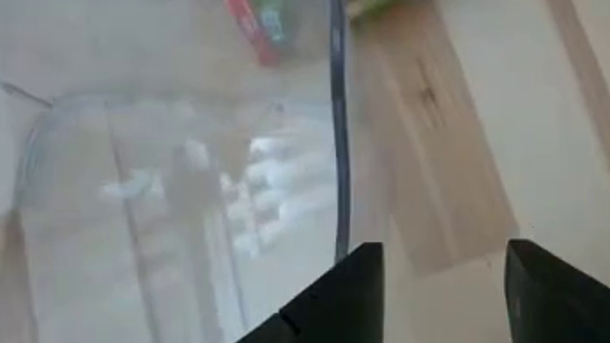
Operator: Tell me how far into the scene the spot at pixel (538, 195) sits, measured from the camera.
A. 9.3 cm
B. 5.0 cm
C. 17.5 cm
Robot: C. 17.5 cm
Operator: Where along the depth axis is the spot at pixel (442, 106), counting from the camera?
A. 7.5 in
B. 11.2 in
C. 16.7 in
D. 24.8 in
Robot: A. 7.5 in
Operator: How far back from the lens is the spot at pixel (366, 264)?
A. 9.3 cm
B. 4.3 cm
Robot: A. 9.3 cm
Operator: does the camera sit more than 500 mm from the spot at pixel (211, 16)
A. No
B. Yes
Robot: A. No
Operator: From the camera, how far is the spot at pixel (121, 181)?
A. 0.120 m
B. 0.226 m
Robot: B. 0.226 m
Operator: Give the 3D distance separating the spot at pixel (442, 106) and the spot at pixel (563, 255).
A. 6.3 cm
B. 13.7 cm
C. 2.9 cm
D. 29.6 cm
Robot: A. 6.3 cm
